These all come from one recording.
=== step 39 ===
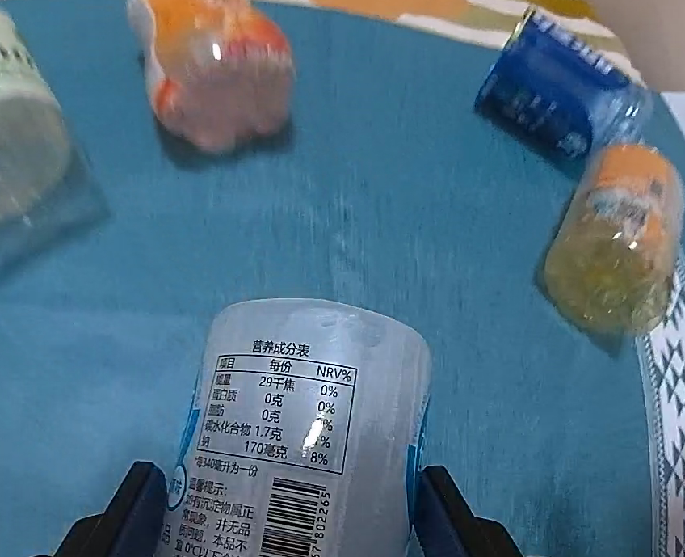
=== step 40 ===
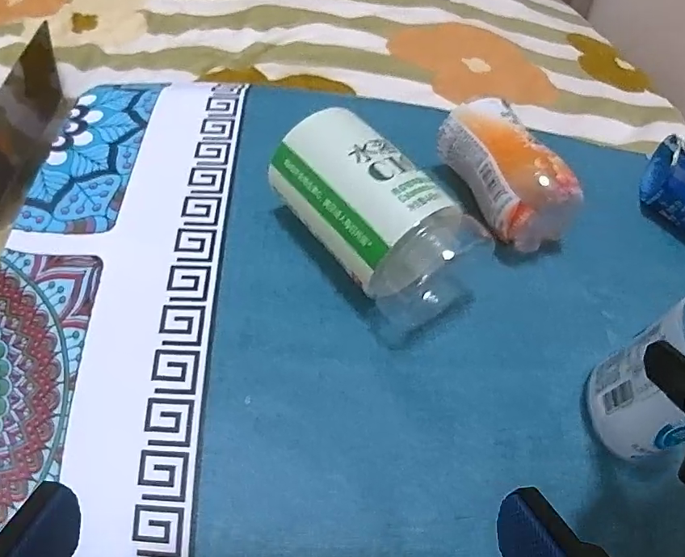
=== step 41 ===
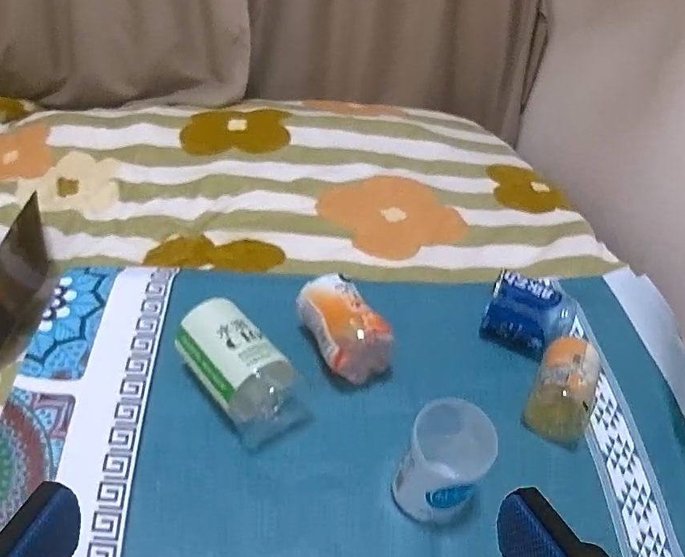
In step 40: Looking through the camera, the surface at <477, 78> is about 29.4 inches away.
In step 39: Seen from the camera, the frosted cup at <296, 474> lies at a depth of 3.2 inches.
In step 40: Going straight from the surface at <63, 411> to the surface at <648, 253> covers 15.2 inches.
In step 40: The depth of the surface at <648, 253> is 12.6 inches.
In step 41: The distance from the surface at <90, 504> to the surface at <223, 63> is 48.0 inches.
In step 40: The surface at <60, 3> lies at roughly 30.0 inches from the camera.
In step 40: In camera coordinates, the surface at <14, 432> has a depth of 7.3 inches.
